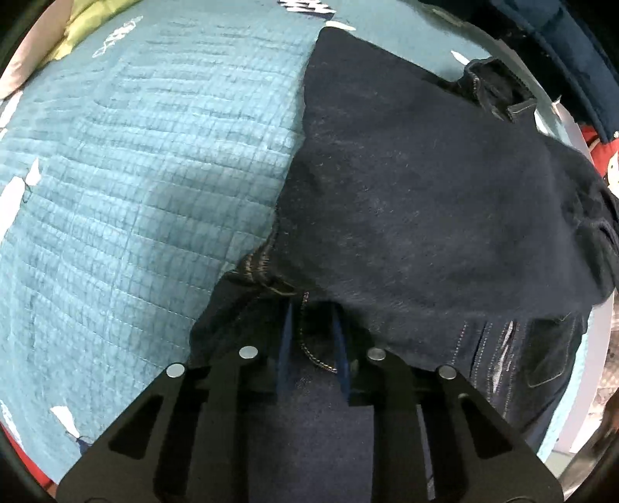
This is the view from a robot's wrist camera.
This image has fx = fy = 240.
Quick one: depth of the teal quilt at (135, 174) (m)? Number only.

0.14

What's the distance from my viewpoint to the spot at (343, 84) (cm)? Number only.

16

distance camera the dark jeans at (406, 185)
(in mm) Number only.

137

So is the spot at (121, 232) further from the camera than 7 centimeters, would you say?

Yep

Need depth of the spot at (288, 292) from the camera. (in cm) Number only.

13

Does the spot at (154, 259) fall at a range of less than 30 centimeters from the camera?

Yep

